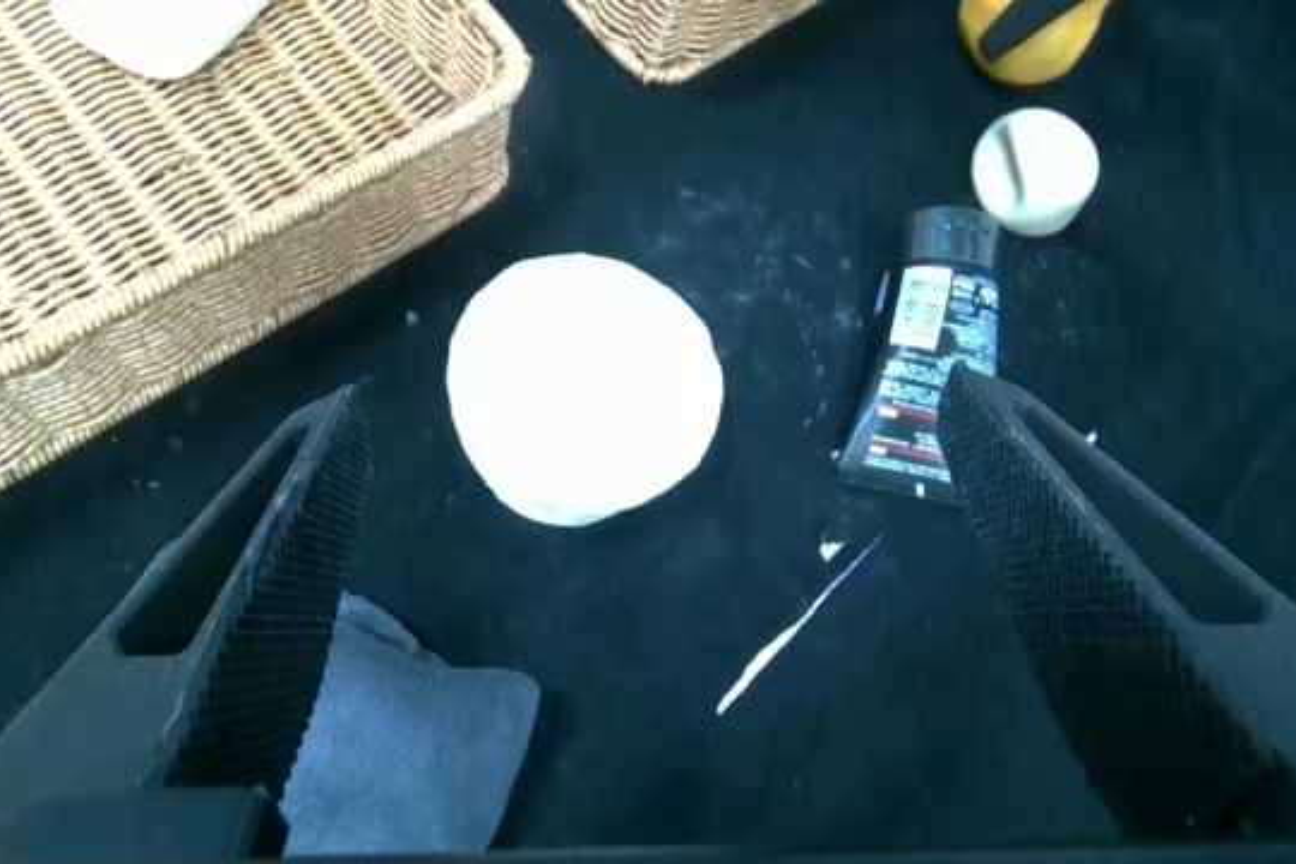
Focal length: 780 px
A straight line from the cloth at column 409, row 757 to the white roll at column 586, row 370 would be 144 millimeters long.
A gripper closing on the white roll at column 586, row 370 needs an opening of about 105 millimeters.
